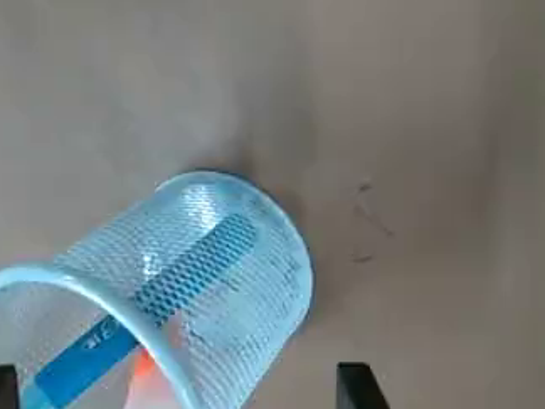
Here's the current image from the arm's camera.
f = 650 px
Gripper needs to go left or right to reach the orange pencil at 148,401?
Left.
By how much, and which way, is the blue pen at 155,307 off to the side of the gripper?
Probably 0.009 m to the left.
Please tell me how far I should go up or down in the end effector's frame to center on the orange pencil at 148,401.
Approximately 0.047 m down.
